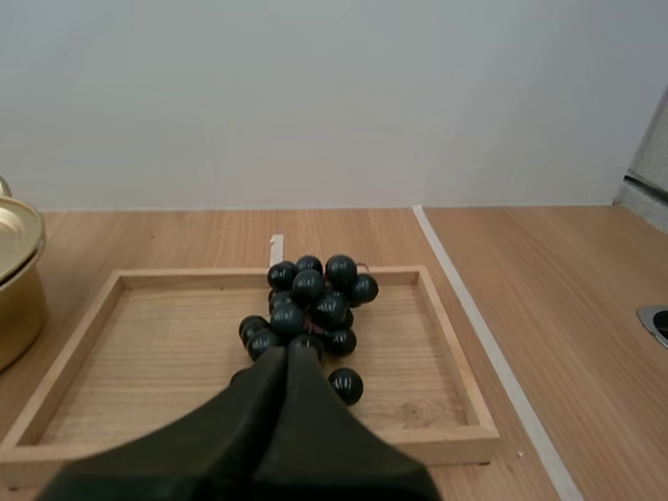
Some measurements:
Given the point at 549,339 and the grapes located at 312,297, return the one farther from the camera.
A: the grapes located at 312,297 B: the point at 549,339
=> B
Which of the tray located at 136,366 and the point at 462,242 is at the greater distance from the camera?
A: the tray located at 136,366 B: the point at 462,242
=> B
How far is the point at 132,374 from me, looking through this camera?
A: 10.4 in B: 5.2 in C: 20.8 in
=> A
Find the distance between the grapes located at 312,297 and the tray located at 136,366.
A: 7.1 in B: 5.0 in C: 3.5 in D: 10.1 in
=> B
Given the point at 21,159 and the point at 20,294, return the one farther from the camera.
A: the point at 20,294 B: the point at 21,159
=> B
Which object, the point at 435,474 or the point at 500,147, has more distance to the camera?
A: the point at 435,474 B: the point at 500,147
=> B
